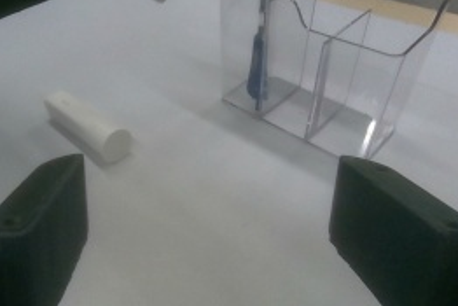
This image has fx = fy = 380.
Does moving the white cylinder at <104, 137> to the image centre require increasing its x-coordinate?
yes

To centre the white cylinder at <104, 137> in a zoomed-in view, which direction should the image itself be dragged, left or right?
right

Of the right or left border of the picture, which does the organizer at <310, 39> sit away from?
left

